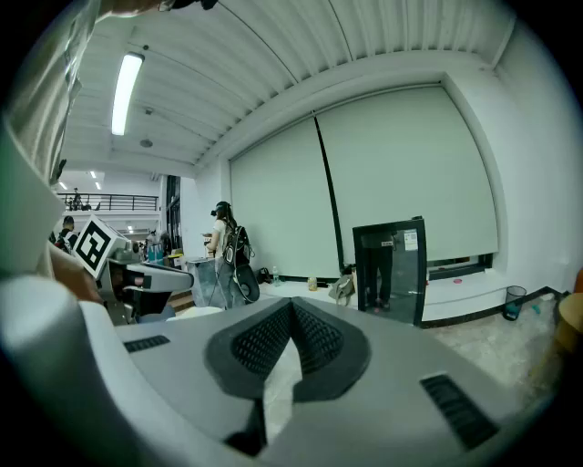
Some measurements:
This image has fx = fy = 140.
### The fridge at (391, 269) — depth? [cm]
Approximately 62.4 centimetres.

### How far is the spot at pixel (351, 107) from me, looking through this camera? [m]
Approximately 1.270 metres.

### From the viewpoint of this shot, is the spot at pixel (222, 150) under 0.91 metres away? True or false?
False.

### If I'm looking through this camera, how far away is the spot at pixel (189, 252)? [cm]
Approximately 296.2 centimetres.

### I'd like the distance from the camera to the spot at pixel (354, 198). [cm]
Approximately 135.3 centimetres.

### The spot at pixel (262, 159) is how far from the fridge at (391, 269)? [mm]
Approximately 2082 millimetres.

